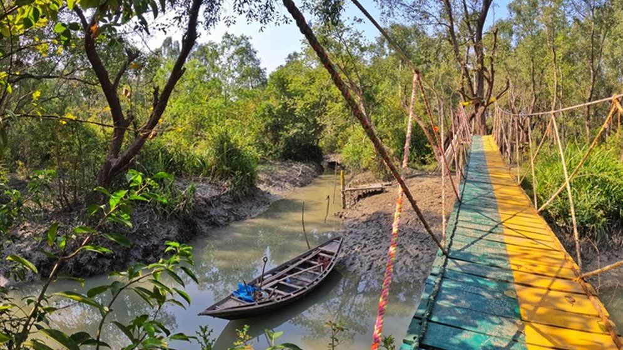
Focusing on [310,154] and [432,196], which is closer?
[432,196]

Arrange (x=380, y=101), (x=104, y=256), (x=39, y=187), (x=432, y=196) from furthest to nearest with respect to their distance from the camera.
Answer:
(x=380, y=101)
(x=432, y=196)
(x=104, y=256)
(x=39, y=187)

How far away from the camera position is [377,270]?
19.5 ft

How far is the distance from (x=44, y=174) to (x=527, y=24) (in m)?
18.3

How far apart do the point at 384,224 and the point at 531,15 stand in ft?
42.1

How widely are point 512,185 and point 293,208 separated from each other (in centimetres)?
591

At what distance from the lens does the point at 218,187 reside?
30.3 ft

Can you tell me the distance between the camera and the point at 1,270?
5.23 metres

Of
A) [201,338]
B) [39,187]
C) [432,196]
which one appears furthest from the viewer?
[432,196]

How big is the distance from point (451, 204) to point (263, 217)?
4.24 m

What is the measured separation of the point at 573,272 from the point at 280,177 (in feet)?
34.5

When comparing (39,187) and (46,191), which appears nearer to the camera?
(39,187)

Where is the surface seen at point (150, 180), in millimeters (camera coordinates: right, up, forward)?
(-571, -19, 1418)

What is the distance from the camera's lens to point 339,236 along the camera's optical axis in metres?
6.91

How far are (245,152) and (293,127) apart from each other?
214 inches

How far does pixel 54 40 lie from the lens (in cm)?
257

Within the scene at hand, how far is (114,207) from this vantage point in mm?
1137

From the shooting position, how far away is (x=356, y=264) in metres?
6.24

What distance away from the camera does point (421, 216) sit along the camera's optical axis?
2.56m

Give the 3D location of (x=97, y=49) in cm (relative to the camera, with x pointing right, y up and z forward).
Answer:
(-301, 177, 562)

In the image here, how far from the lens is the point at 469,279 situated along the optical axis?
250cm

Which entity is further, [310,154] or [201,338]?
[310,154]

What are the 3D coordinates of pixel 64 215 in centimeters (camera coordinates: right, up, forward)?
(-383, -64, 620)
